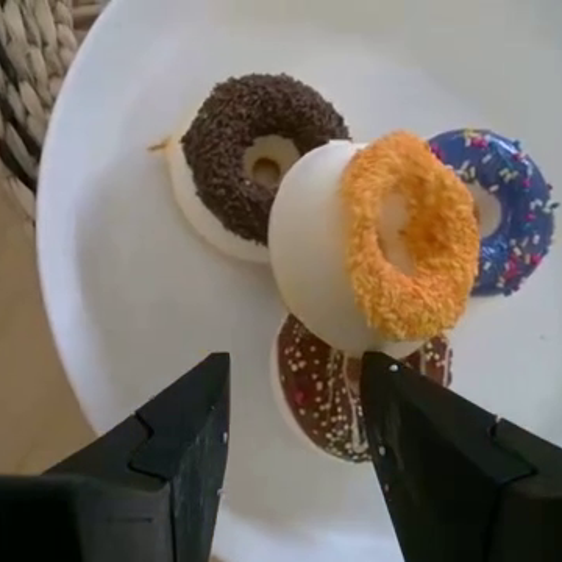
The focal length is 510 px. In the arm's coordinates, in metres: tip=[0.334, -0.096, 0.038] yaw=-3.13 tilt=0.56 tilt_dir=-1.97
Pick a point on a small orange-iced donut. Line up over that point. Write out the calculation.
Small orange-iced donut: at (411, 294)
Going straight down, the gripper lands at: (243, 372)
Gap right in the picture ≈ 0.022 m
Gap up in the picture ≈ 0.016 m
Picture right, in the arm's axes = (cos(yaw), sin(yaw)) = (cos(-3.13), sin(-3.13)) = (-1.000, -0.012)
Picture up, in the arm's axes = (-sin(yaw), cos(yaw)) = (0.012, -1.000)
Move = gap right * picture right + gap up * picture up = 0.022 * (-1.000, -0.012) + 0.016 * (0.012, -1.000) = (-0.022, -0.016) m
Target = tip + move = (0.334, -0.096) + (-0.022, -0.016) = (0.312, -0.112) m
Length of the move = sqrt((-0.022)^2 + (-0.016)^2) = 0.027 m
Lined up already (within 0.02 m)? 0.027 >= 0.02, so no
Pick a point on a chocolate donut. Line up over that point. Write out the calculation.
Chocolate donut: at (317, 373)
Going straight down, the gripper lands at: (243, 372)
Gap right in the picture ≈ 0.015 m
Gap up in the picture ≈ 0.000 m
Picture right, in the arm's axes = (cos(yaw), sin(yaw)) = (cos(-3.13), sin(-3.13)) = (-1.000, -0.012)
Picture up, in the arm's axes = (-sin(yaw), cos(yaw)) = (0.012, -1.000)
Move = gap right * picture right + gap up * picture up = 0.015 * (-1.000, -0.012) + 0.000 * (0.012, -1.000) = (-0.015, 0.000) m
Target = tip + move = (0.334, -0.096) + (-0.015, 0.000) = (0.319, -0.096) m
Length of the move = sqrt((-0.015)^2 + 0.000^2) = 0.015 m
Lined up already (within 0.02 m)? 0.015 < 0.02, so yes
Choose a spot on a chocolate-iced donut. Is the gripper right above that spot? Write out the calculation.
Chocolate-iced donut: at (266, 119)
Going straight down, the gripper lands at: (243, 372)
Gap right in the picture ≈ 0.000 m
Gap up in the picture ≈ 0.064 m
Picture right, in the arm's axes = (cos(yaw), sin(yaw)) = (cos(-3.13), sin(-3.13)) = (-1.000, -0.012)
Picture up, in the arm's axes = (-sin(yaw), cos(yaw)) = (0.012, -1.000)
Move = gap right * picture right + gap up * picture up = 0.000 * (-1.000, -0.012) + 0.064 * (0.012, -1.000) = (0.001, -0.064) m
Target = tip + move = (0.334, -0.096) + (0.001, -0.064) = (0.335, -0.160) m
Length of the move = sqrt(0.001^2 + (-0.064)^2) = 0.064 m
Lined up (within 0.02 m)? 0.064 >= 0.02, so no
